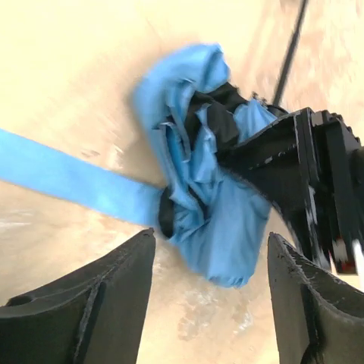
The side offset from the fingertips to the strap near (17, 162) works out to 135 millimeters to the left.
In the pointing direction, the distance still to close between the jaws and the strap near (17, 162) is 76 millimeters.
